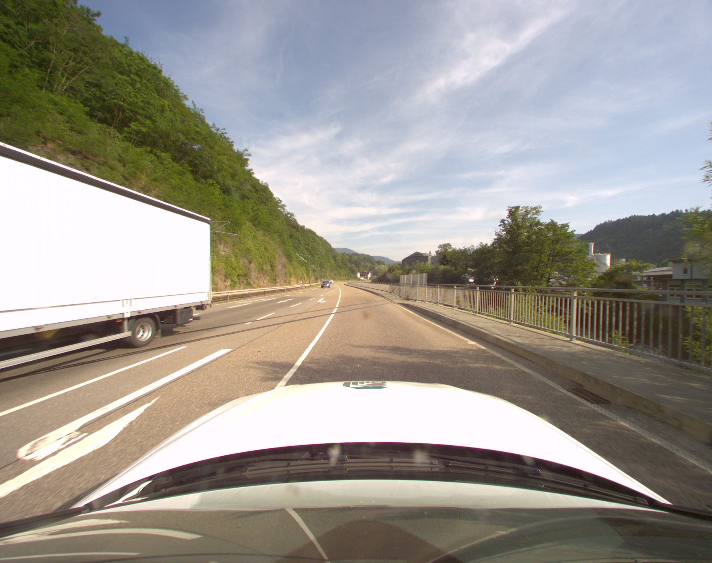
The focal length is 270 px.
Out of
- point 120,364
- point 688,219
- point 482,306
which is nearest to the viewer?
point 688,219

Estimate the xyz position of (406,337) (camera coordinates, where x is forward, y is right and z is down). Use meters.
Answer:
(7.37, 1.26, 1.56)

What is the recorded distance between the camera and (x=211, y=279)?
29.8 feet

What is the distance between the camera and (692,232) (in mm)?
4050

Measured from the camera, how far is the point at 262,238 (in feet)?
172

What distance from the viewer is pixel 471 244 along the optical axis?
63.8m

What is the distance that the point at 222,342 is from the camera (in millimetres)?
6981

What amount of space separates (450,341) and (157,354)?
6908 millimetres

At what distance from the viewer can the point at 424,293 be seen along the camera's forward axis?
59.3ft

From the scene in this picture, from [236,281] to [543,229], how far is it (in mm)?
53024

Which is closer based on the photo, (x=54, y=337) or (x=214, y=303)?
(x=54, y=337)

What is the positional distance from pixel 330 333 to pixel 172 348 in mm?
3998

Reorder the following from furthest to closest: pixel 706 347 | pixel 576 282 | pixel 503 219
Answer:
pixel 503 219 → pixel 576 282 → pixel 706 347

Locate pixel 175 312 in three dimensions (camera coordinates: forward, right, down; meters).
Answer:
(7.81, -5.43, 0.94)

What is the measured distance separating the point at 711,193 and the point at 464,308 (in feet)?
26.9

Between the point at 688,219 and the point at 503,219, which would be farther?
the point at 503,219

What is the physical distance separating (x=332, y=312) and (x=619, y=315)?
34.7 feet

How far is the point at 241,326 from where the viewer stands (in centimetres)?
942

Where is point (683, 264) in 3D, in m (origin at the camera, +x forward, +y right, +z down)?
(3.86, 4.67, -0.21)

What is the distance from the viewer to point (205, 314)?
8.69 m

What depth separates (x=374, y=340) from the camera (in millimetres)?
6959

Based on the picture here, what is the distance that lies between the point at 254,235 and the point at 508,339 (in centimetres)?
4983

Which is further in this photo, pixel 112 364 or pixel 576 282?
pixel 576 282
